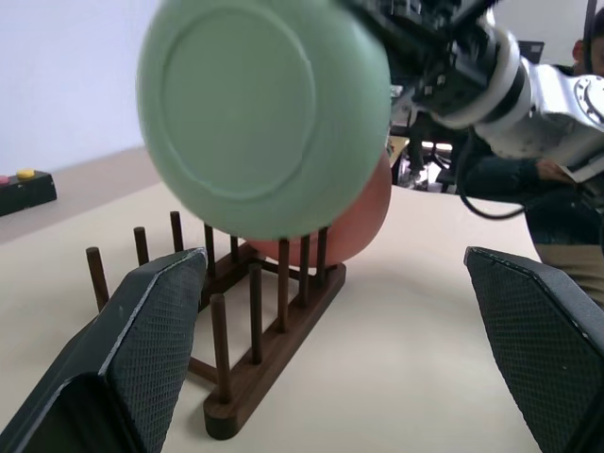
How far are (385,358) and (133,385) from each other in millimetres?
257

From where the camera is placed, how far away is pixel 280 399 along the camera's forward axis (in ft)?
0.820

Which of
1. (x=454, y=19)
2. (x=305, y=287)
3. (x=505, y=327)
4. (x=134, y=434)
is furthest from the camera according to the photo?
(x=305, y=287)

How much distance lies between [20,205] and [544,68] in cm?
63.2

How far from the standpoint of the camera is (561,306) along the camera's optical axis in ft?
0.219

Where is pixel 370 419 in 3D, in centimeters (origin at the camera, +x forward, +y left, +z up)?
(23.8, -4.2, -12.0)

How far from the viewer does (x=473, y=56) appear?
0.236 m

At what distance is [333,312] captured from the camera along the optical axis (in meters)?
0.341

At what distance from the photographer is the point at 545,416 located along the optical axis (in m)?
0.069

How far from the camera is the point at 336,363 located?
283mm

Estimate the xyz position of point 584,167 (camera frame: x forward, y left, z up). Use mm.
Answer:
(291, -219, 51)

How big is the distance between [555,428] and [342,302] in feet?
0.955

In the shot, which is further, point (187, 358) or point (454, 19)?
point (454, 19)

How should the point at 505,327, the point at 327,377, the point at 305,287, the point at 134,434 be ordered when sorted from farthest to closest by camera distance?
1. the point at 305,287
2. the point at 327,377
3. the point at 505,327
4. the point at 134,434

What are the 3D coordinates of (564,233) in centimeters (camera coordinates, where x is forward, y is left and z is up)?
(97.4, -68.1, -0.3)

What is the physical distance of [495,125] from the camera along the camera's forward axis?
10.57 inches

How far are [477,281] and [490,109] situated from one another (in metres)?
0.205

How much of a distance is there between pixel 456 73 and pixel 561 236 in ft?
3.125

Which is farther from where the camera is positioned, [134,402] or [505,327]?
[505,327]

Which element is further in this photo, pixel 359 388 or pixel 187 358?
pixel 359 388

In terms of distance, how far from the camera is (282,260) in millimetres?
285

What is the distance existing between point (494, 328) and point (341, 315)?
0.839 feet

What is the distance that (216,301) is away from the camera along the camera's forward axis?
0.218 m
